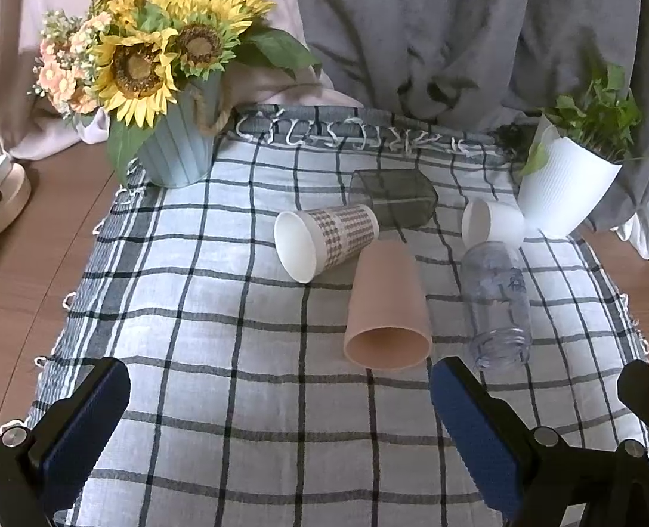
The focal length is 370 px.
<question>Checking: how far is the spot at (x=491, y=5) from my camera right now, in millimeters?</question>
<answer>352</answer>
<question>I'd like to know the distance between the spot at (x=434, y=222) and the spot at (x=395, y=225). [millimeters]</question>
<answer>63</answer>
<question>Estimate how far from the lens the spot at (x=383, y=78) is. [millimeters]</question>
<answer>495</answer>
